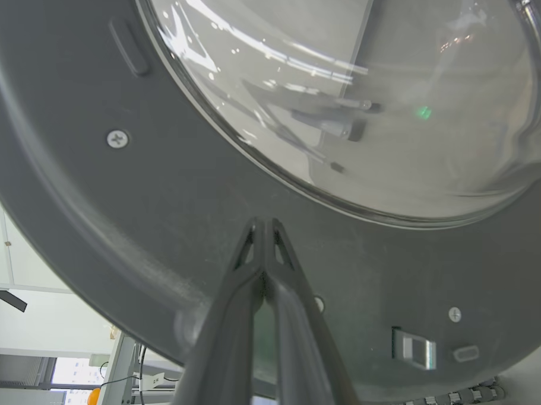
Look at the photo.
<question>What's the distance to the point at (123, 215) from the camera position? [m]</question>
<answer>roughly 0.094 m</answer>
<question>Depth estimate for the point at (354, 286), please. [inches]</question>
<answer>roughly 4.6 in</answer>
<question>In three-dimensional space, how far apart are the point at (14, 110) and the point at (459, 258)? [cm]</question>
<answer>roughly 18.4 cm</answer>
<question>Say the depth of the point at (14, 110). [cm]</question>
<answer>roughly 8.9 cm</answer>
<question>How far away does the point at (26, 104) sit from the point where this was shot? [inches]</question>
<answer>roughly 3.5 in</answer>
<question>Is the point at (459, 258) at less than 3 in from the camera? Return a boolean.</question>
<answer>false</answer>
